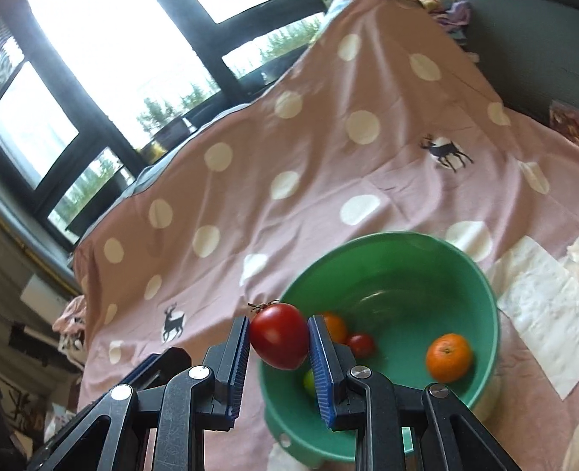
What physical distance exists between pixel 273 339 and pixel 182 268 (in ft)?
1.574

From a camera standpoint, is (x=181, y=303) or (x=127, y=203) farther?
(x=127, y=203)

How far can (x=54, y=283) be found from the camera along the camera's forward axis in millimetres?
890

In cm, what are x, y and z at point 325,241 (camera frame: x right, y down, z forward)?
(5.4, 0.8, 39.2)

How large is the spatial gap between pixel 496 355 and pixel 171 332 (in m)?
0.475

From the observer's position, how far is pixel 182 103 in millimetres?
1098

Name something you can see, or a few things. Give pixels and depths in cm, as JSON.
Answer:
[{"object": "stemmed tomato", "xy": [280, 336], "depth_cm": 10.5}]

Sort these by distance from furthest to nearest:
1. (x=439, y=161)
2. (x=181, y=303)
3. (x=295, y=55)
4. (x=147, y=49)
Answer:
(x=295, y=55)
(x=147, y=49)
(x=181, y=303)
(x=439, y=161)

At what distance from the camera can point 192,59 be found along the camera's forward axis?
0.966 metres

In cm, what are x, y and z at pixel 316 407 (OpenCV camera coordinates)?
(2.8, 16.5, 21.6)

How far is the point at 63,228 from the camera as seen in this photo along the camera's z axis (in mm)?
1080

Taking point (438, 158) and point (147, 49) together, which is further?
point (147, 49)

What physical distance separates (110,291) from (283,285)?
0.570m

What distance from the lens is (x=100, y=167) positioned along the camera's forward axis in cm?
104.8

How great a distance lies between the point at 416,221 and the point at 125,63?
1335 mm

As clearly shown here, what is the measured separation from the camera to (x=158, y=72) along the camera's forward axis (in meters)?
0.959

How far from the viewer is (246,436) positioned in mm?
226

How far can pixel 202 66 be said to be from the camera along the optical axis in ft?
3.326
